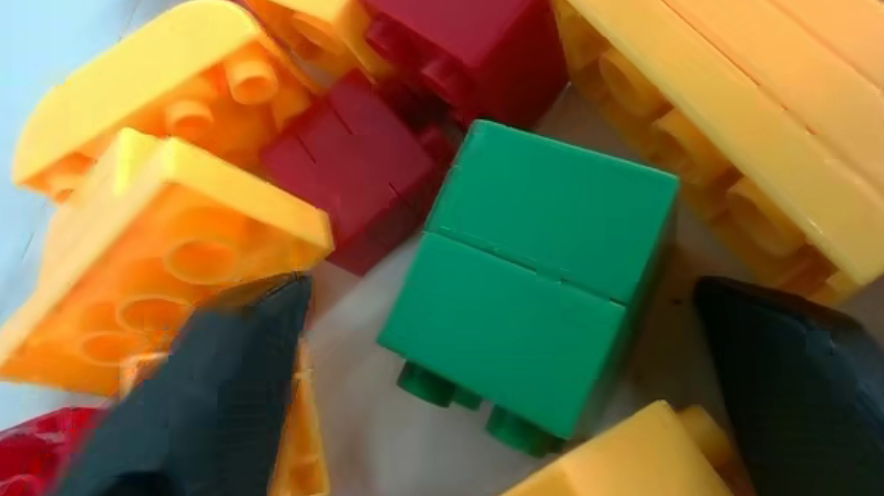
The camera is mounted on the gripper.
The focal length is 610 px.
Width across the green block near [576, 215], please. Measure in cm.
1.8 centimeters
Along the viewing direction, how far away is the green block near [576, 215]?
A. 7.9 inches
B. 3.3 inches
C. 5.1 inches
B
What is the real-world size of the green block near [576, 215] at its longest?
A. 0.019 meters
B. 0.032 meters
B
